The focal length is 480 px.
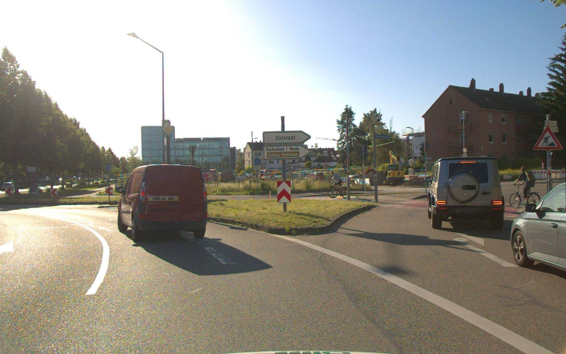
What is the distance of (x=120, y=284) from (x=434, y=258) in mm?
5309

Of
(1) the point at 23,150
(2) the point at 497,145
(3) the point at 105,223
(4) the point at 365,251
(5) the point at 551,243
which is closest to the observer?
(5) the point at 551,243

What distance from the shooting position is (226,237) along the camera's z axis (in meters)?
11.5

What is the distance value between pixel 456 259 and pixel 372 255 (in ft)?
4.84

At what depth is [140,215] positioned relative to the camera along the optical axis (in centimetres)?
1088

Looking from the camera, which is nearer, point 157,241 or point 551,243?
point 551,243

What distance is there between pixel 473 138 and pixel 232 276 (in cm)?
6536

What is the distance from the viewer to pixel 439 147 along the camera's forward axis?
233 feet

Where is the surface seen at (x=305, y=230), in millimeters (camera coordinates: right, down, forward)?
(482, 1438, 12786)

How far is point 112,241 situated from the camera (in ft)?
36.6

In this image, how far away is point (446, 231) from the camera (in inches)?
486

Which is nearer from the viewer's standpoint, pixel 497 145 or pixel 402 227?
pixel 402 227

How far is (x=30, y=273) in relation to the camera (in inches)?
292

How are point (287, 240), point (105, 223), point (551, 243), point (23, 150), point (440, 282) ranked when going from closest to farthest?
point (440, 282)
point (551, 243)
point (287, 240)
point (105, 223)
point (23, 150)

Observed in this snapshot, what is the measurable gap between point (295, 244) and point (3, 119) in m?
47.3

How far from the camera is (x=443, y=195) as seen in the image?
1308 centimetres

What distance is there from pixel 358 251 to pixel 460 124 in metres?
62.6

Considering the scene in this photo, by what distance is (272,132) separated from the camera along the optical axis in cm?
1736

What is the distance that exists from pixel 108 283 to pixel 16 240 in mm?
6219

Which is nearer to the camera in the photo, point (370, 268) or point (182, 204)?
point (370, 268)

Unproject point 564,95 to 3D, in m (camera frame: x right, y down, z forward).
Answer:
(37.33, -10.07, 64.18)

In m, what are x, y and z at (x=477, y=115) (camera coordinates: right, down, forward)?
(26.30, -7.77, 65.99)

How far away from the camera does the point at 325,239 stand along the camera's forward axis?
11.3m
